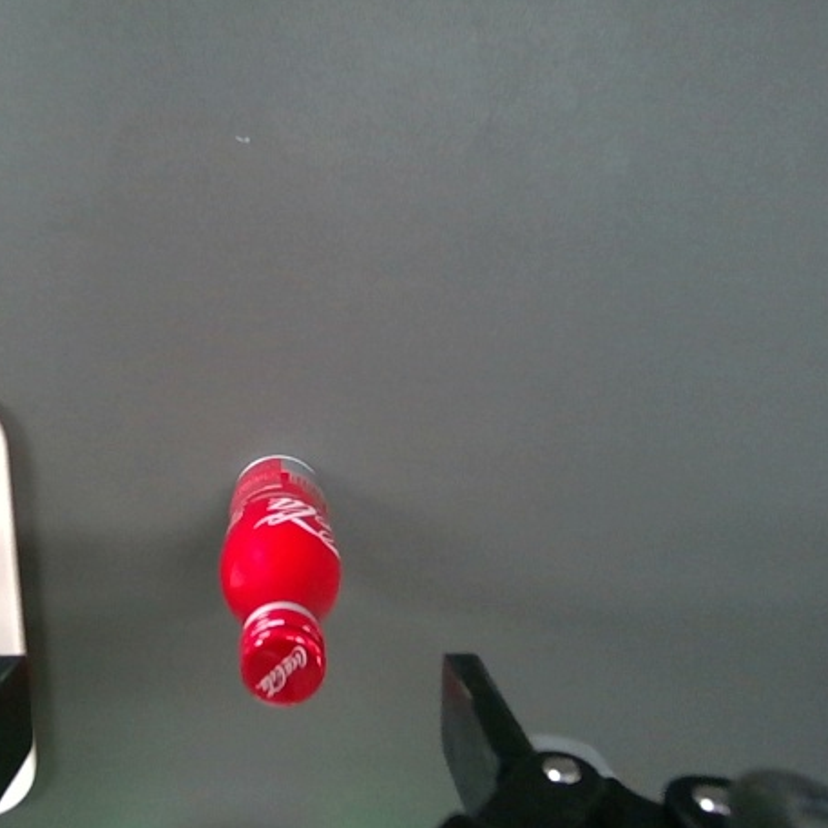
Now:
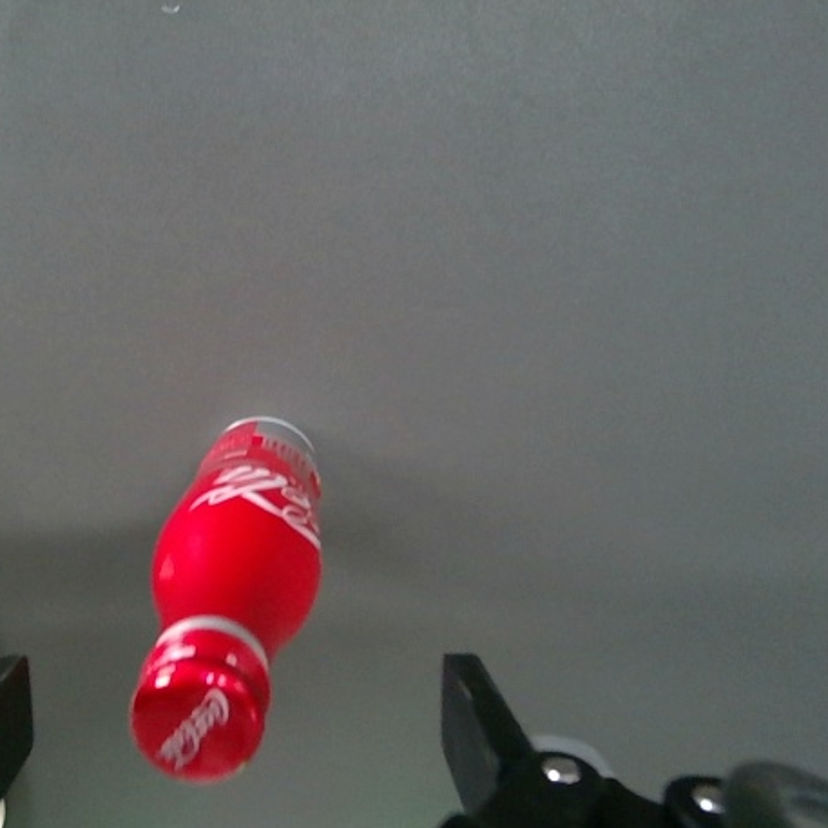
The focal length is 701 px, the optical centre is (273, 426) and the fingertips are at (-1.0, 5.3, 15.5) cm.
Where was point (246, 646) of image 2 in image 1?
[311, 621]
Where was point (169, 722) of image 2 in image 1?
[266, 665]
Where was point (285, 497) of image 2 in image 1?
[318, 523]
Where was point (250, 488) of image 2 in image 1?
[295, 515]
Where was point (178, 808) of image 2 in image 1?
[182, 768]
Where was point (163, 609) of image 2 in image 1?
[236, 601]
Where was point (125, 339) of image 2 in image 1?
[179, 387]
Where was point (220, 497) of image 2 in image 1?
[275, 520]
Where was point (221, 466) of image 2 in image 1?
[266, 496]
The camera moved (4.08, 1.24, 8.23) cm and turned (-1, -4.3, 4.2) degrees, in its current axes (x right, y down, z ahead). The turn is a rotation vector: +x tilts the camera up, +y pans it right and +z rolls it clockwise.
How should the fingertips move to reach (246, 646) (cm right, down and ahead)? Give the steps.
Same point in image 1: (311, 621)
Lens distortion: small
Without the rotation = (311, 621) rotated by (1, 4.3, -4.2) degrees = (378, 604)
Shift in x = 378 - 246 = 132 px
Pixels from centre = 378 - 273 = 105 px
Depth = (focal length * move right - pixels from centre * move ahead) / shift = (701 * 4.08 - 105 * 8.23) / 132 = (2860.08 - 864.15) / 132 = 1995.93 / 132 = 15.1 cm
Right of the camera = (x - centre x) * depth / focal length = (246 - 273) * 15.1 / 701 = -0.6 cm
Down from the camera = (y - centre y) * depth / focal length = (646 - 426) * 15.1 / 701 = 4.7 cm
From the fingertips = (right, down, depth) - fingertips = (-0.6, 4.7, 15.1) - (-1.0, 5.3, 15.5) = (0.4, -0.6, -0.4) cm
Between the fingers? yes
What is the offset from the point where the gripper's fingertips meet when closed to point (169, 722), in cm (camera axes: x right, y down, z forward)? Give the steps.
Same point in image 1: (266, 665)
Lens distortion: small
Without the rotation = (266, 665) rotated by (1, 4.3, -4.2) degrees = (336, 650)
Shift in x = 336 - 169 = 167 px
Pixels from centre = 336 - 273 = 63 px
Depth = (focal length * move right - pixels from centre * move ahead) / shift = (701 * 4.08 - 63 * 8.23) / 167 = (2860.08 - 518.49) / 167 = 2341.59 / 167 = 14.0 cm
Right of the camera = (x - centre x) * depth / focal length = (169 - 273) * 14.0 / 701 = -2.1 cm
Down from the camera = (y - centre y) * depth / focal length = (722 - 426) * 14.0 / 701 = 5.9 cm
From the fingertips = (right, down, depth) - fingertips = (-2.1, 5.9, 14.0) - (-1.0, 5.3, 15.5) = (-1.1, 0.6, -1.5) cm
Between the fingers? yes
